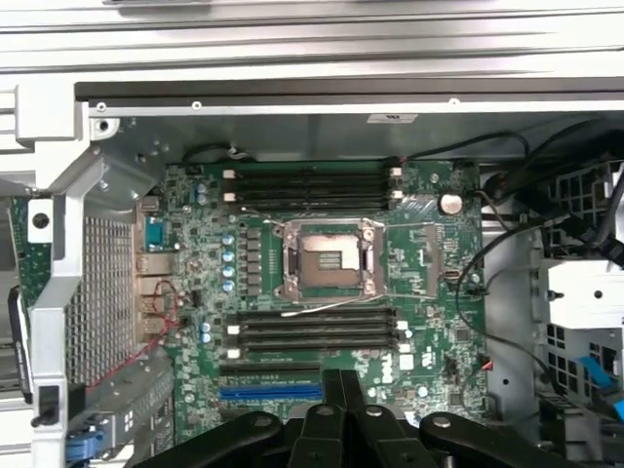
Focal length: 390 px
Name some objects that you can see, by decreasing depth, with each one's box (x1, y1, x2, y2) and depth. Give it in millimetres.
green motherboard: [11, 162, 486, 444], 352 mm
metal CPU socket: [274, 218, 385, 303], 352 mm
black RAM slot: [237, 306, 396, 321], 351 mm
black RAM slot: [238, 314, 394, 330], 349 mm
black RAM slot: [240, 326, 394, 339], 349 mm
black RAM slot: [242, 335, 397, 352], 348 mm
black RAM slot: [219, 362, 321, 376], 343 mm
red wire: [88, 280, 178, 390], 343 mm
blue expansion slot: [219, 384, 323, 401], 342 mm
black cable: [454, 218, 564, 395], 313 mm
black cable: [181, 142, 235, 164], 304 mm
black cable: [520, 118, 604, 171], 282 mm
black cable: [588, 174, 624, 247], 274 mm
black cable: [405, 131, 530, 160], 270 mm

